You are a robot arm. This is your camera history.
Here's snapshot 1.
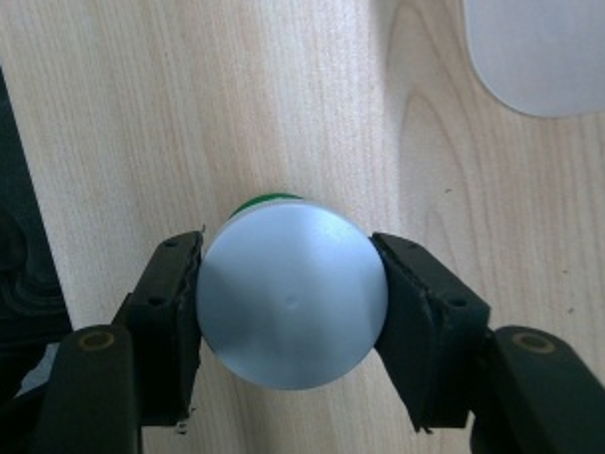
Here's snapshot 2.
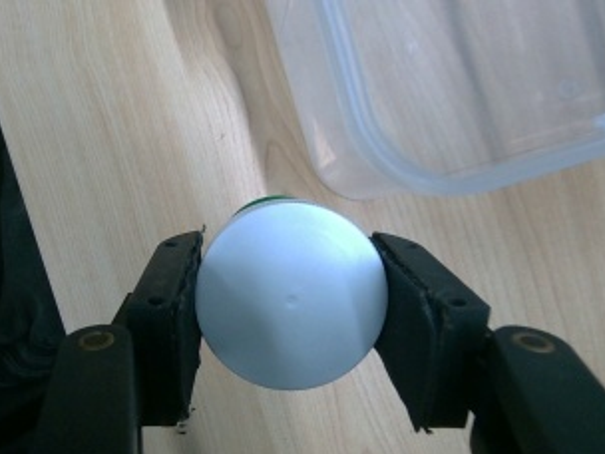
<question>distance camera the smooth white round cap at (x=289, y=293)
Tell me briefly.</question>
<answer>Somewhere near 86 millimetres.</answer>
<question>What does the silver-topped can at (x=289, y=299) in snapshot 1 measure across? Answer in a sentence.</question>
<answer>It measures about 38 millimetres.</answer>
